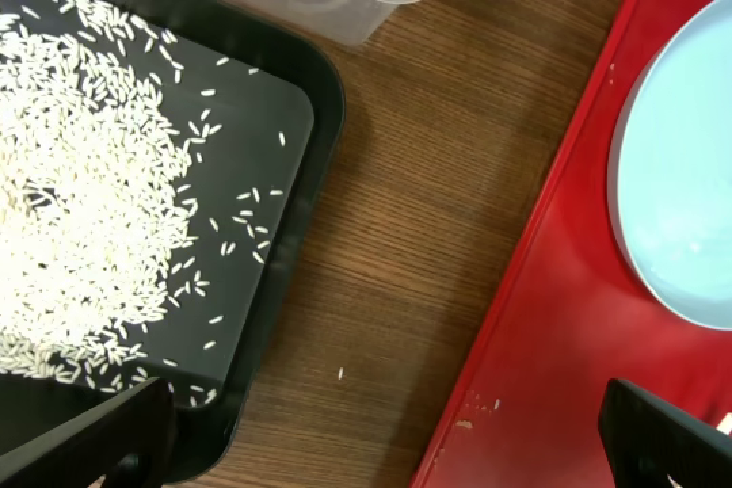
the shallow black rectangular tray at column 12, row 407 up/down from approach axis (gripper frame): down: 7.2 cm
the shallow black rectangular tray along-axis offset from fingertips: 6.6 cm
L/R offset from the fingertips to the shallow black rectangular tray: left: 16.2 cm
